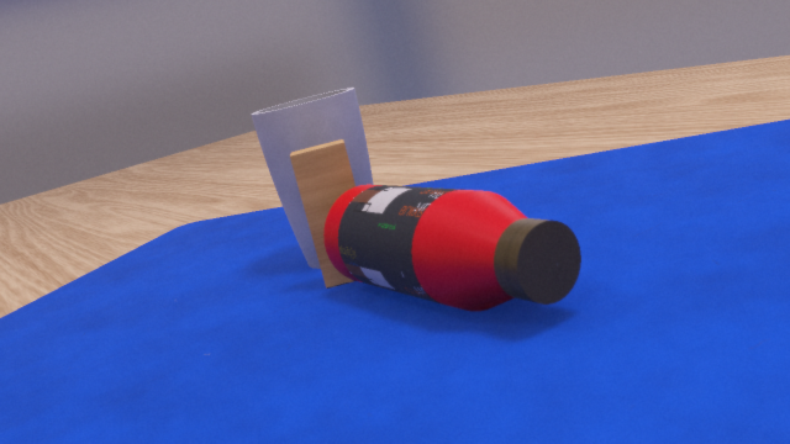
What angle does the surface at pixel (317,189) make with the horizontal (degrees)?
90

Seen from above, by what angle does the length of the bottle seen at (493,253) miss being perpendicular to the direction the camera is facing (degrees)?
58

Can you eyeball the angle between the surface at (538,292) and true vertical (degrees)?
0

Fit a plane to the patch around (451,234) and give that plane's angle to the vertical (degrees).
35

